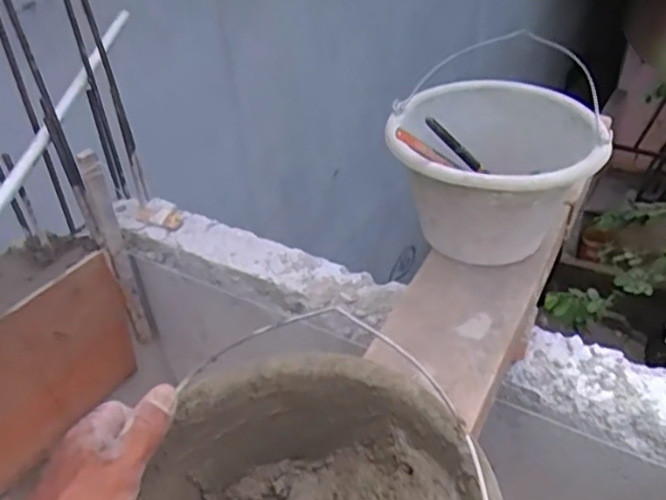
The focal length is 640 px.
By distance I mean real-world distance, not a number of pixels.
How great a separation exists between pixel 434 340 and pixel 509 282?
13.2cm

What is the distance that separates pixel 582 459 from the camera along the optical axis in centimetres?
82.3

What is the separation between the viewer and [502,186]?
684mm

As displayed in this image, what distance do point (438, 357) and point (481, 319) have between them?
8.1 centimetres

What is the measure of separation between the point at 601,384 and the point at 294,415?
1.533 ft

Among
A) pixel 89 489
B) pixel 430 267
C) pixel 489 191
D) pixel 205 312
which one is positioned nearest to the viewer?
pixel 89 489

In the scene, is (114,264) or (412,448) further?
(114,264)

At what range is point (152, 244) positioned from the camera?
41.50 inches

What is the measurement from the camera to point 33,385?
1002 millimetres

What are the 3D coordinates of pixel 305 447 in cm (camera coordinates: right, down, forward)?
(-2.3, 16.4, 52.6)

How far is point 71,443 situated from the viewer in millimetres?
410

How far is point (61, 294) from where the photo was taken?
3.188 feet

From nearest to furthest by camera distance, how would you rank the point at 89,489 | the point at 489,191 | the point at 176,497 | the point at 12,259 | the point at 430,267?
the point at 89,489
the point at 176,497
the point at 489,191
the point at 430,267
the point at 12,259

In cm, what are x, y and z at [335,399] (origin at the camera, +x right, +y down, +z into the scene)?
(0.2, 11.8, 50.0)

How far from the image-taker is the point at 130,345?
3.756 feet

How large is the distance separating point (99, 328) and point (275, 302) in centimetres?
32.5

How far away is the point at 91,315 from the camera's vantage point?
1041 mm

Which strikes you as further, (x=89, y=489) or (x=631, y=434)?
(x=631, y=434)

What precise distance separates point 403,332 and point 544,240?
23.8cm

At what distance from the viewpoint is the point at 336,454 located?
1.738 feet

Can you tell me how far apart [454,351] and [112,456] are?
0.396 meters

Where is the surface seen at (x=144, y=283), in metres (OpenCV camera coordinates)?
(-0.322, 0.057, 1.086)

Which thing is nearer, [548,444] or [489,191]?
[489,191]
